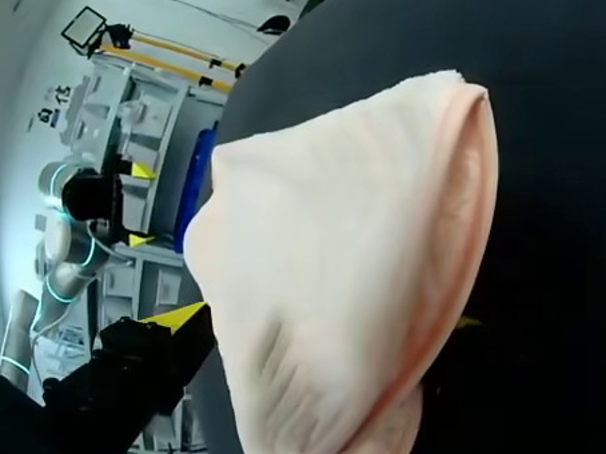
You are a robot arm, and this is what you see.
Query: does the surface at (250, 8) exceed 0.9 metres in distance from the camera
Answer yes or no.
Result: yes
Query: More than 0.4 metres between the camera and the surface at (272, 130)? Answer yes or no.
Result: no
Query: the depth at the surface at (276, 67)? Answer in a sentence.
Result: The camera is 0.35 metres from the surface at (276, 67).
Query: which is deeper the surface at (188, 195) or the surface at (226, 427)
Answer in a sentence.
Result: It's the surface at (188, 195).
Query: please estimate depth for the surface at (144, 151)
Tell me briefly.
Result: Roughly 1.67 metres from the viewpoint.
